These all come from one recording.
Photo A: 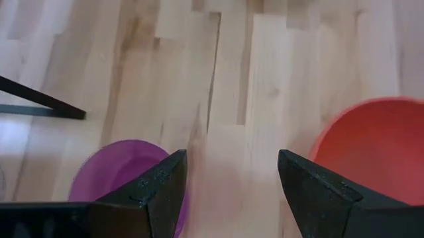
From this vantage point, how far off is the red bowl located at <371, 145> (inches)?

9.1 inches, roughly.

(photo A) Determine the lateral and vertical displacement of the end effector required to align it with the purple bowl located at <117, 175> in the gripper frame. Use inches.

The offset is 4.9 inches left and 3.5 inches down.

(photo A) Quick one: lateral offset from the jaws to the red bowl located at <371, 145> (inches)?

Should be 6.3 inches right.

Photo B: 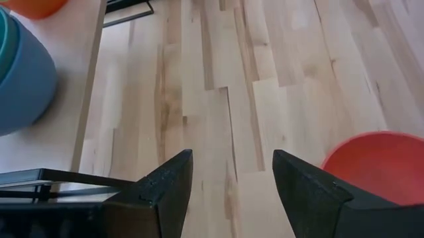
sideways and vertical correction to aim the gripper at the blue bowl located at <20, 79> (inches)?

Needs 8.3 inches left and 0.8 inches up to point at the blue bowl located at <20, 79>.

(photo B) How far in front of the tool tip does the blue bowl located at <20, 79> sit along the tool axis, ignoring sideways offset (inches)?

4.9 inches along the approach axis.

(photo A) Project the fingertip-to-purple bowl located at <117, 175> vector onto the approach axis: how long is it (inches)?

Approximately 4.6 inches.

